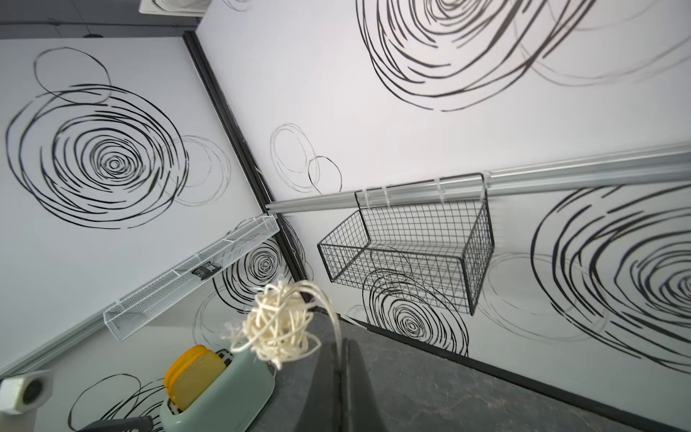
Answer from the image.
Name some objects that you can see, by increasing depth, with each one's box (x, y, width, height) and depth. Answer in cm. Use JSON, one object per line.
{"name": "yellow bread slice", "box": [167, 351, 59, 59], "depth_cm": 53.9}
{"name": "white mesh shelf", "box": [103, 215, 176, 126], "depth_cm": 55.4}
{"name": "mint green toaster", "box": [160, 350, 115, 82], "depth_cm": 57.8}

